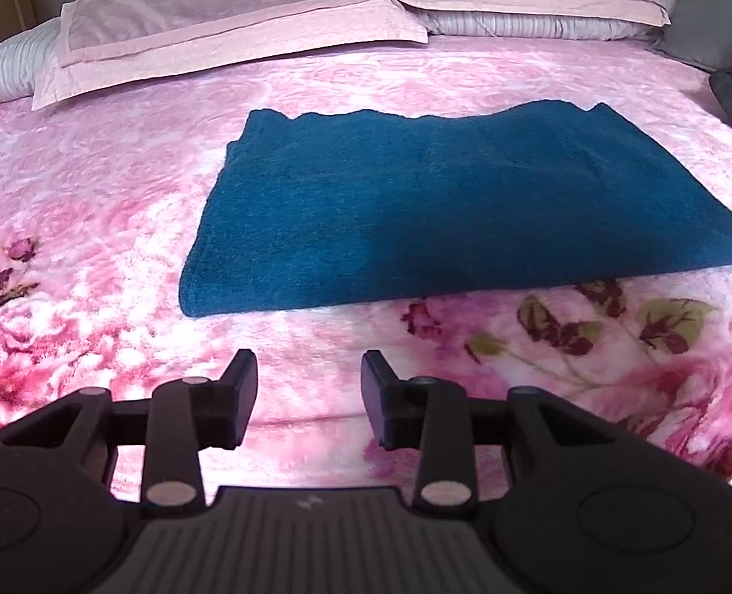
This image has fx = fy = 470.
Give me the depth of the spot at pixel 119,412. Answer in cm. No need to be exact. roughly 9 centimetres
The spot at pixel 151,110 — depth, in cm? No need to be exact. roughly 62 centimetres
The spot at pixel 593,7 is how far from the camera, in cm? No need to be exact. roughly 79 centimetres
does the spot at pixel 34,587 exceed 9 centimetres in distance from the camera nope
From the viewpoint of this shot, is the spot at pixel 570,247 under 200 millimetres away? nope
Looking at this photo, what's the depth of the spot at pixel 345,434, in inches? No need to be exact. roughly 10 inches
